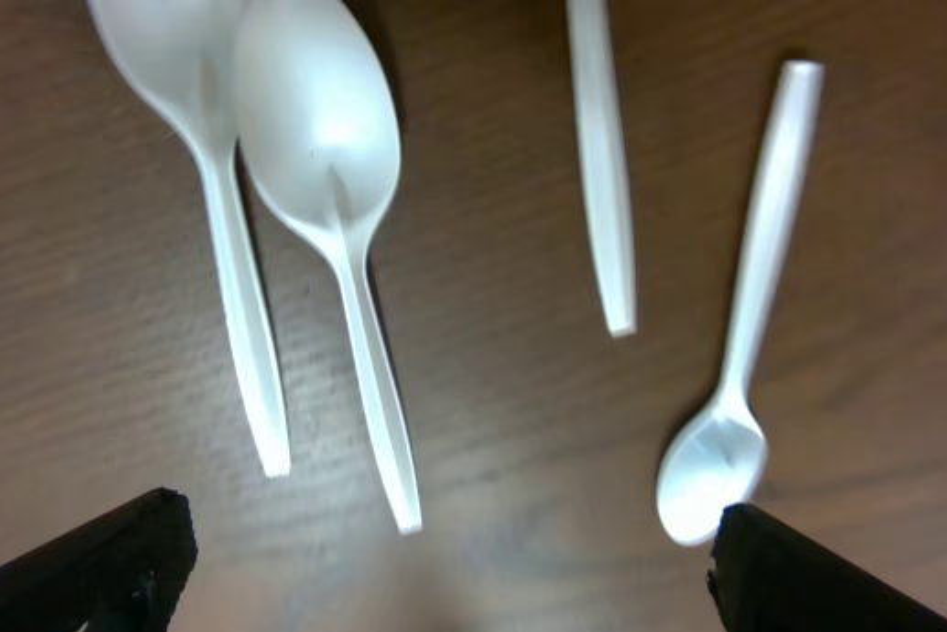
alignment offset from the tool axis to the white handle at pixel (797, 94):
right 9 cm / up 6 cm
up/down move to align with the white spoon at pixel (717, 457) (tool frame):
down 6 cm
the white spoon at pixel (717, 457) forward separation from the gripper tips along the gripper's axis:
10 cm
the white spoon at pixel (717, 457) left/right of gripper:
right
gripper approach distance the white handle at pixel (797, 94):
10 cm
